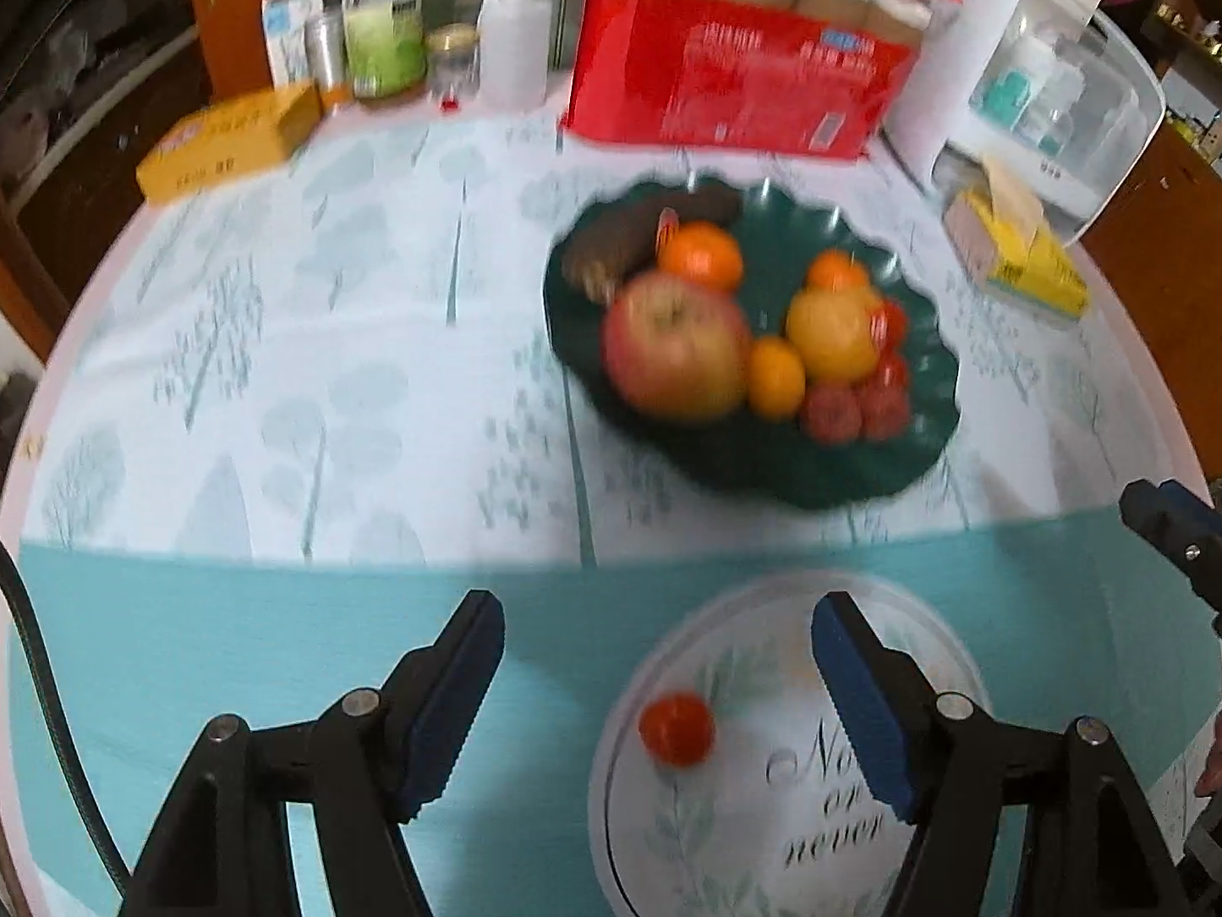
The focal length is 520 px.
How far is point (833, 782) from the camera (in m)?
0.188
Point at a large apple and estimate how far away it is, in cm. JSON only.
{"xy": [676, 341], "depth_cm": 20.0}
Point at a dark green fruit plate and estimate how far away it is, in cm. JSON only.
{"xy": [741, 455], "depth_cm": 24.2}
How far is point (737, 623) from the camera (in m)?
0.215
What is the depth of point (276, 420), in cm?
21.8
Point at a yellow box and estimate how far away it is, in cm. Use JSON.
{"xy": [276, 119], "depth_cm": 27.6}
